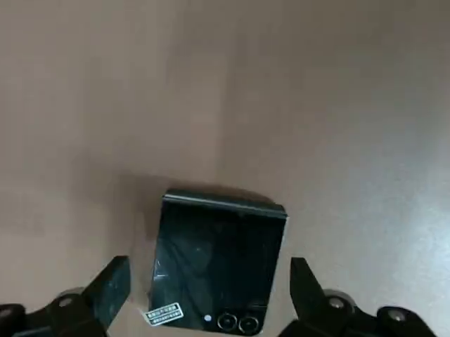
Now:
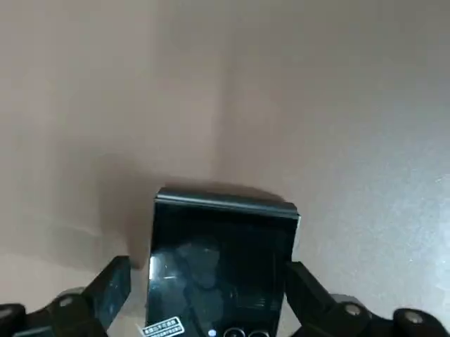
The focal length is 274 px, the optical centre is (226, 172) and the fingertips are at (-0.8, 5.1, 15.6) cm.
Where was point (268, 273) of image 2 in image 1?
[260, 265]
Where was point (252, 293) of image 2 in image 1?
[244, 284]
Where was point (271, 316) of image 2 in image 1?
[260, 305]
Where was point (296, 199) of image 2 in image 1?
[285, 200]
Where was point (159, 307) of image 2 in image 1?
[162, 292]
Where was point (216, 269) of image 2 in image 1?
[213, 262]
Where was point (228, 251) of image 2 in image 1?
[223, 246]
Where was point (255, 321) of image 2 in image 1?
[246, 308]
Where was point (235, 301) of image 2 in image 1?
[229, 291]
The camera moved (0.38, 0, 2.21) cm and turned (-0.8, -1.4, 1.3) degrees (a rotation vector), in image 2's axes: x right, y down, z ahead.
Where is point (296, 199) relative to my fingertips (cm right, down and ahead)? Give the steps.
In image 1: (285, 200)
Lens distortion: small
Without the rotation = (285, 200) rotated by (0.8, 1.4, -1.3) degrees = (293, 195)
Disparity in y = 195 - 199 = -4 px, too small to triangulate
Depth by eye ~ 14.7 cm
Right of the camera = (x - centre x) * depth / focal length = (296 - 226) * 14.7 / 274 = 3.8 cm
Down from the camera = (y - centre y) * depth / focal length = (199 - 172) * 14.7 / 274 = 1.4 cm
Offset = (right, down, depth) - fingertips = (3.8, 1.4, 14.7) - (-0.8, 5.1, 15.6) = (4.6, -3.7, -0.9) cm
If I closed now, would that point be between the fingertips? no
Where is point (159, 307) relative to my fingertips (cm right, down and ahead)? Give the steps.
In image 1: (162, 292)
Lens distortion: small
Without the rotation = (162, 292) rotated by (0.8, 1.4, -1.3) degrees = (172, 288)
Disparity in y = 288 - 307 = -19 px
Pixels from centre = 288 - 172 = 116 px
Depth = (focal length * move down - pixels from centre * move ahead) / disparity = (274 * 0 - 116 * 2.21) / (-19) = (0 - 256.36) / (-19) = -256.36 / (-19) = 13.5 cm
Right of the camera = (x - centre x) * depth / focal length = (159 - 226) * 13.5 / 274 = -3.3 cm
Down from the camera = (y - centre y) * depth / focal length = (307 - 172) * 13.5 / 274 = 6.7 cm
Offset = (right, down, depth) - fingertips = (-3.3, 6.7, 13.5) - (-0.8, 5.1, 15.6) = (-2.5, 1.6, -2.1) cm
If I closed now, would that point be between the fingertips? maybe
